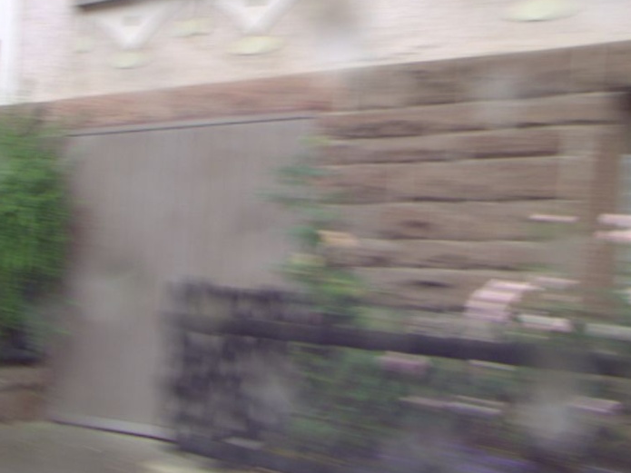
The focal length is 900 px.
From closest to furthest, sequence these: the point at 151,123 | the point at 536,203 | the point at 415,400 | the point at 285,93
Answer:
the point at 415,400 → the point at 536,203 → the point at 285,93 → the point at 151,123

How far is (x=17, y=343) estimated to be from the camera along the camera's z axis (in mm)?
7015

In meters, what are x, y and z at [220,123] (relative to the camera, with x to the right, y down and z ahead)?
(-0.69, -0.77, 6.55)

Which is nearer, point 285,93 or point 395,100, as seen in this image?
point 395,100

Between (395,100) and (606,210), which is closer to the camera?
(606,210)

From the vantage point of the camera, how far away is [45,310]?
23.8 feet

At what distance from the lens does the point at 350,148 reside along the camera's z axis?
236 inches

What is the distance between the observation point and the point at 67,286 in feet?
23.5

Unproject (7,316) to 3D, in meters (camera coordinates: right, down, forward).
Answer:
(-2.35, 0.59, 6.80)

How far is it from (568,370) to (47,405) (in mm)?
4986

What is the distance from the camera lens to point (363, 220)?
5.88 m

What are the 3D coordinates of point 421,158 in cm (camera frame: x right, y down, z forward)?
(67, -47, 571)

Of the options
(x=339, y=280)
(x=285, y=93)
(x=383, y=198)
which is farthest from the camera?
(x=285, y=93)

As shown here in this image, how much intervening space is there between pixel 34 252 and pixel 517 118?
3755mm

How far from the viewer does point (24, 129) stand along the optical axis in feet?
24.0

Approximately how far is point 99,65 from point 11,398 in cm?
264

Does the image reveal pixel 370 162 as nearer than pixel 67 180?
Yes

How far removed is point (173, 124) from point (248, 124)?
0.67 m

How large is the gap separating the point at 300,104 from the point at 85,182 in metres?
2.06

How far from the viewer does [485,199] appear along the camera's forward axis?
5.50 meters

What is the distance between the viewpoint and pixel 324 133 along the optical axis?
6.09m

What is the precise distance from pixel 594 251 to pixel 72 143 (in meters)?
4.23

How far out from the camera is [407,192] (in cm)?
573
